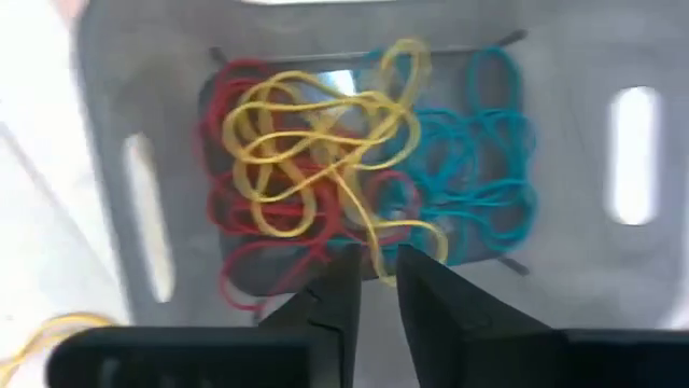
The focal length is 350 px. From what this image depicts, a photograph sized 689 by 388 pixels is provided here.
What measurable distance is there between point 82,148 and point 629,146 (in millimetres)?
321

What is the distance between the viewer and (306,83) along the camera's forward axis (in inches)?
7.21

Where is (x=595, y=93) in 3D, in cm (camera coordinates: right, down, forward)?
(15.6, -6.5, 21.7)

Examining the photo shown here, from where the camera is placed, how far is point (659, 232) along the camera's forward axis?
244 millimetres

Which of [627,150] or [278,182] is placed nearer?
[278,182]

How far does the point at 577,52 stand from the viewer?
21.0 cm

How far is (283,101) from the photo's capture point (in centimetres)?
17.8

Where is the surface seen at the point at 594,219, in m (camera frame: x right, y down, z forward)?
(0.167, 0.015, 0.233)

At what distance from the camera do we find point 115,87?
169mm

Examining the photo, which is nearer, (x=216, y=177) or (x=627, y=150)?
(x=216, y=177)

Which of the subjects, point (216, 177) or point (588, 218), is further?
point (588, 218)

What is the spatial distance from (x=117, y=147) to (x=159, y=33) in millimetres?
59

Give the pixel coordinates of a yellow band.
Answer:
(370, 233)

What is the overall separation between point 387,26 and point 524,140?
0.104 metres

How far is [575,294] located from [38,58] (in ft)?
1.109

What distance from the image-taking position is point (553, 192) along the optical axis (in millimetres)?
224

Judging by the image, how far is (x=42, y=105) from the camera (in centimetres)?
16.5

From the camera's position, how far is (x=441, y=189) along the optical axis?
7.73 inches
